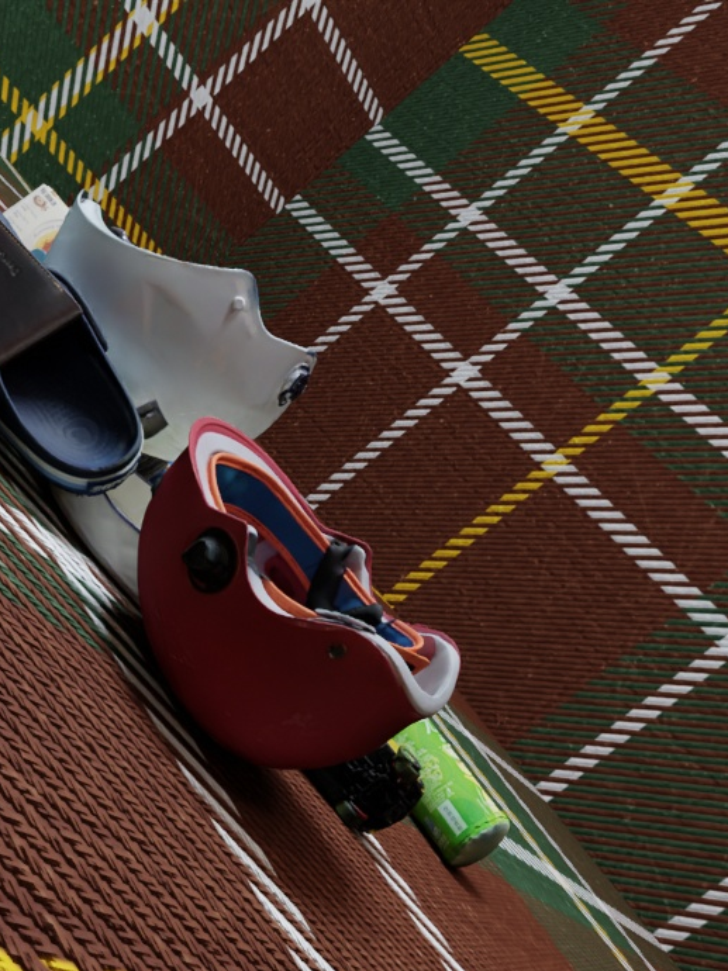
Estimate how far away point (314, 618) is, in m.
0.767
